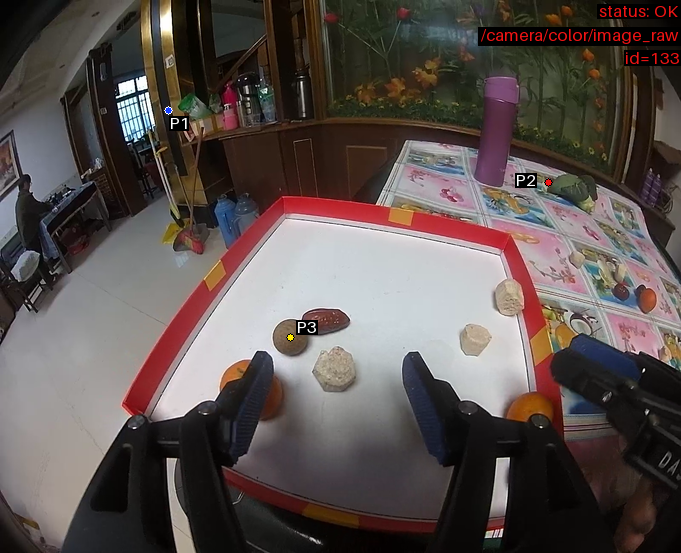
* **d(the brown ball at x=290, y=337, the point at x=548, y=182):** 25.4 in
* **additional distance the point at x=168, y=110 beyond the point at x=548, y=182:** 33.7 in
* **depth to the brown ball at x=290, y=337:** 6.2 in
